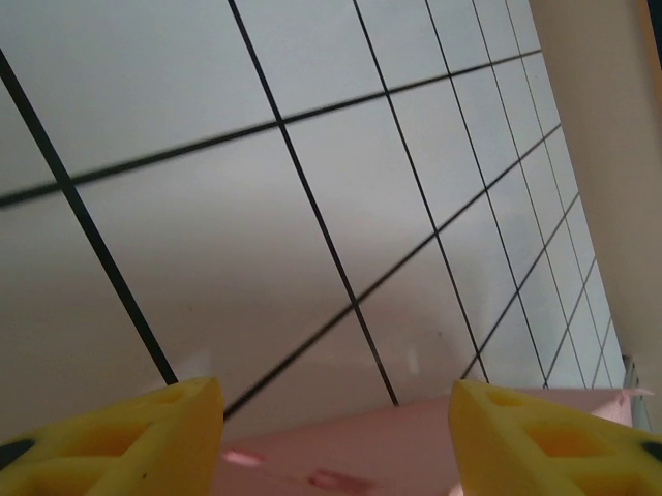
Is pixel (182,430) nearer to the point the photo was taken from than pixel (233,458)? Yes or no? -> Yes
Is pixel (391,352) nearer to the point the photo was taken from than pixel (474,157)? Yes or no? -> Yes
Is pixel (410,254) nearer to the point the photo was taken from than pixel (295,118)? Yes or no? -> No
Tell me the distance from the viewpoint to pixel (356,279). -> It's about 223 mm away.
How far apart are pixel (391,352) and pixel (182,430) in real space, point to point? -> I get 178 mm.
